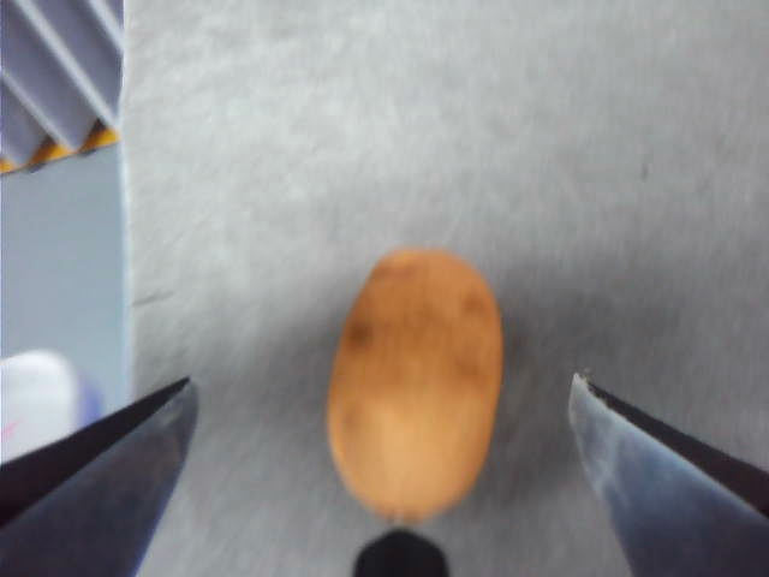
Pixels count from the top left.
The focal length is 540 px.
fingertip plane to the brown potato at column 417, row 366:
1.2 inches
